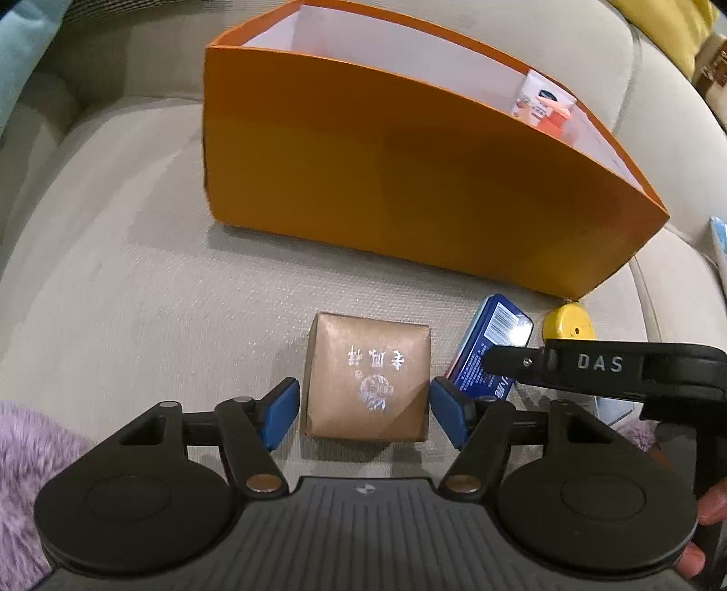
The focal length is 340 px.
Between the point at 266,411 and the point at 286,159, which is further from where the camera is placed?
the point at 286,159

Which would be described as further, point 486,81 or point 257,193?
point 486,81

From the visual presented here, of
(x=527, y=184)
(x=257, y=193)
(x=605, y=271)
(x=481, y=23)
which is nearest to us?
(x=527, y=184)

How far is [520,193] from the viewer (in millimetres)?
155

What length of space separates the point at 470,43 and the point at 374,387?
0.31 m

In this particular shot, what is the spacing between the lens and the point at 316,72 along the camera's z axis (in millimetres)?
111

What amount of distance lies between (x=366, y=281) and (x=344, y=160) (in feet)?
0.28

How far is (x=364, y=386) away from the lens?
139 mm

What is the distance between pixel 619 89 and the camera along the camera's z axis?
29.1cm

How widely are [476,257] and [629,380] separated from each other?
4.88 inches

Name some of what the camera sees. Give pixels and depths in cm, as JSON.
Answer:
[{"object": "orange cap", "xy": [553, 122], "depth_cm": 24.1}, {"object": "large orange box", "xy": [409, 191], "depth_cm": 16.4}, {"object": "beige sofa cushion", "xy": [136, 282], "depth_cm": 17.8}, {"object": "brown paper box", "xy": [368, 378], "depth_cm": 14.0}]

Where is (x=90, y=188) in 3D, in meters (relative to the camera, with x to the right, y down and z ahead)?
(-0.219, -0.091, 0.196)

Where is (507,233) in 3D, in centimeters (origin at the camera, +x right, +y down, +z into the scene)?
(8.3, -4.0, 18.3)

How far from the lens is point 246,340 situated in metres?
0.18

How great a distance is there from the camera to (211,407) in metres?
0.16

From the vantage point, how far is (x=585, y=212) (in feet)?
0.52

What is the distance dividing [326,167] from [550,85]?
0.875 ft

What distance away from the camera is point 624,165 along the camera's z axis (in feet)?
0.63
